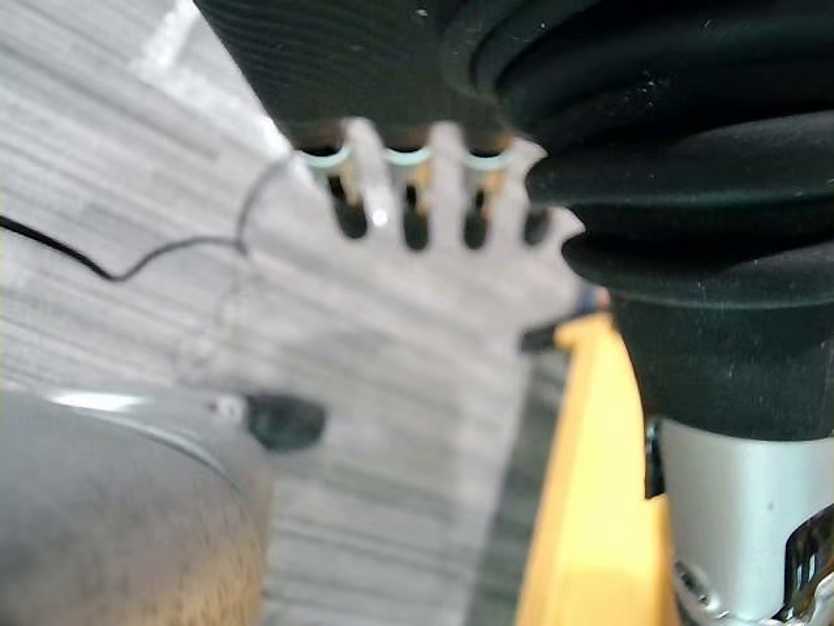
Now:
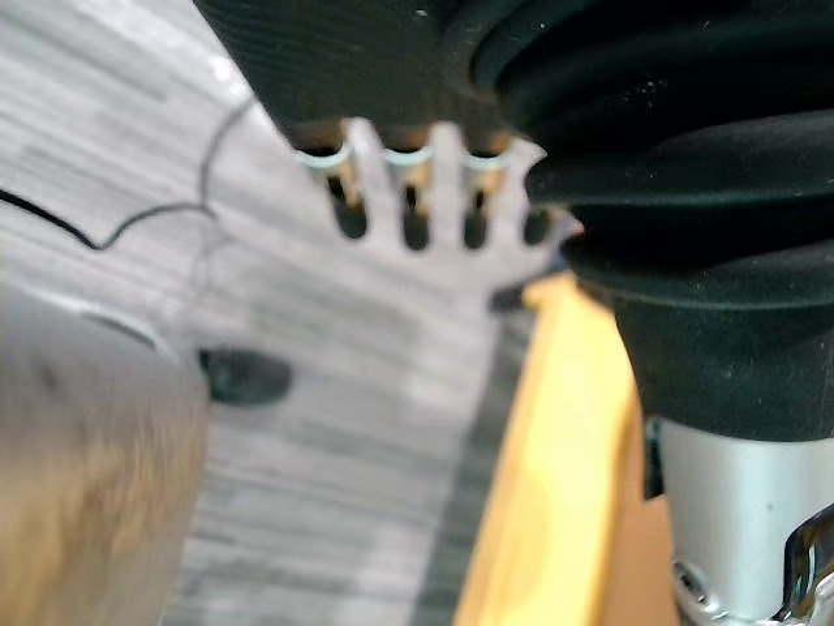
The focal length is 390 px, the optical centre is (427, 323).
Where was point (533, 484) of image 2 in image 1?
[579, 535]
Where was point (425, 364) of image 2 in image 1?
[456, 405]
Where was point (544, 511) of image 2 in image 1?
[592, 566]
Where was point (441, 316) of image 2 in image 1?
[472, 357]
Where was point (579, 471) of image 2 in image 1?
[626, 521]
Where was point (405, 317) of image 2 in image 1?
[438, 359]
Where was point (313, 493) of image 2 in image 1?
[347, 542]
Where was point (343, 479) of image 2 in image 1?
[377, 527]
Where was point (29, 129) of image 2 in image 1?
[91, 188]
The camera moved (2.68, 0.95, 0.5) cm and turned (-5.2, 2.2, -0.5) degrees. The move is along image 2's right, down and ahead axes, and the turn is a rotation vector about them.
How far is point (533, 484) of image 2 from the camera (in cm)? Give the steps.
Same point in image 1: (579, 535)
Lens distortion: small
Corrected for the turn = (579, 535) rotated by (5.2, -2.2, 0.5) degrees = (554, 490)
Disparity in x = 554 - 533 = 21 px
Pixels from centre = 554 - 427 = 127 px
Depth = (focal length · move right - pixels from centre · move ahead) / disparity = (390 · 2.68 - 127 · 0.5) / 21 = (1045.2 - 63.5) / 21 = 981.7 / 21 = 46.7 cm
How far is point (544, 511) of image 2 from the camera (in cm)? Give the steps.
Same point in image 1: (592, 566)
Lens distortion: small
Corrected for the turn = (592, 566) rotated by (5.2, -2.2, 0.5) degrees = (565, 518)
Disparity in x = 565 - 544 = 21 px
Pixels from centre = 565 - 427 = 138 px
Depth = (focal length · move right - pixels from centre · move ahead) / disparity = (390 · 2.68 - 138 · 0.5) / 21 = (1045.2 - 69) / 21 = 976.2 / 21 = 46.5 cm
